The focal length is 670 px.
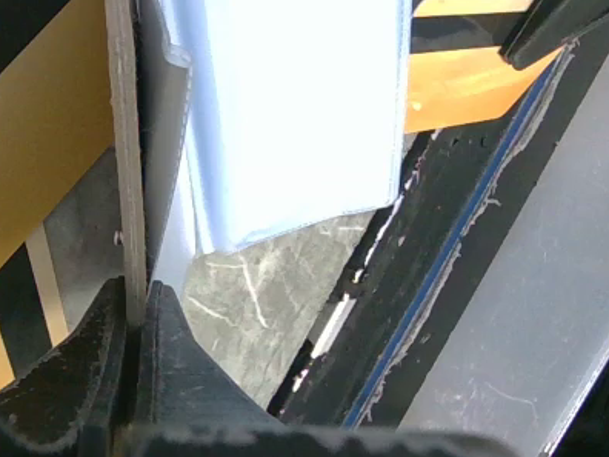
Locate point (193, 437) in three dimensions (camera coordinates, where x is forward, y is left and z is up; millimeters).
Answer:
(33, 6, -10)

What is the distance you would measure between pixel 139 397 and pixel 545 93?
299 mm

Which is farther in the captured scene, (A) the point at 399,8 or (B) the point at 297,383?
(B) the point at 297,383

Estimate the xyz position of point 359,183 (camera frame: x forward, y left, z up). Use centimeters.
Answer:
(20.0, -1.5, 1.3)

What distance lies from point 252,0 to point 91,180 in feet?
0.196

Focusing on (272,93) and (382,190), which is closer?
(272,93)

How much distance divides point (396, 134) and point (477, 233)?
0.169 metres

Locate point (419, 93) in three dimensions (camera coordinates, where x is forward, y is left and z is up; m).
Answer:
(0.214, -0.034, 0.042)

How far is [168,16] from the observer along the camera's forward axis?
0.509ft

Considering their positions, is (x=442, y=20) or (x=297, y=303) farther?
(x=297, y=303)

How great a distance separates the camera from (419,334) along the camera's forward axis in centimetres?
35.2

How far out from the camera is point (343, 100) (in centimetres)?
18.0

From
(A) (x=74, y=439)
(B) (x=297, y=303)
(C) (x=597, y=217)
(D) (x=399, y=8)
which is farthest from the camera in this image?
(C) (x=597, y=217)

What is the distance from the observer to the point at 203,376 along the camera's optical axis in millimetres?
90

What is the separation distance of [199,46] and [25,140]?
0.156ft

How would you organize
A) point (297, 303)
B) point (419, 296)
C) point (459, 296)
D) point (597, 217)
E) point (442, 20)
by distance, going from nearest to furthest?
point (442, 20) < point (297, 303) < point (419, 296) < point (459, 296) < point (597, 217)

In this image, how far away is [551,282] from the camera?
478 mm

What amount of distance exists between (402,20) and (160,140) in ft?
0.249

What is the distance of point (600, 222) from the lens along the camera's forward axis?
50.7 centimetres

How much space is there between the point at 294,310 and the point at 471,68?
0.359ft

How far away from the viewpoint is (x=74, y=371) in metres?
0.087

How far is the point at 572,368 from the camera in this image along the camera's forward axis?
0.641 metres

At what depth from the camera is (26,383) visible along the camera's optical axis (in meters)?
0.083
